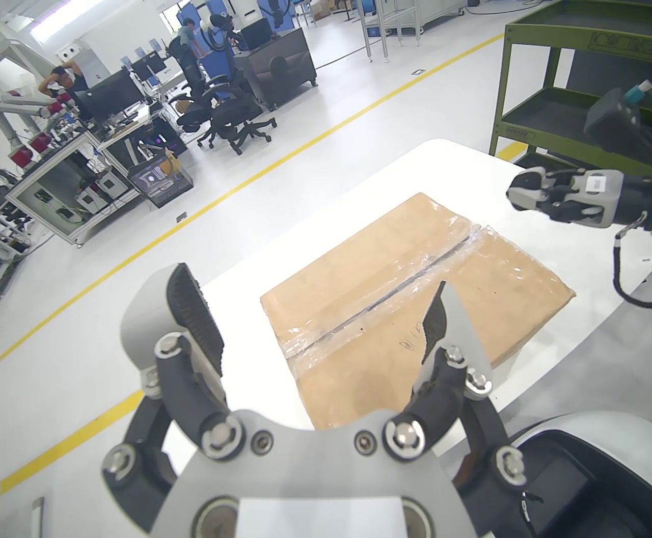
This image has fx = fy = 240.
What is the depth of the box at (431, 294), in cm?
29.5
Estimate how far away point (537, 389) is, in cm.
78.1
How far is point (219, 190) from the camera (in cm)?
236.9
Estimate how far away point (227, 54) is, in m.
2.311
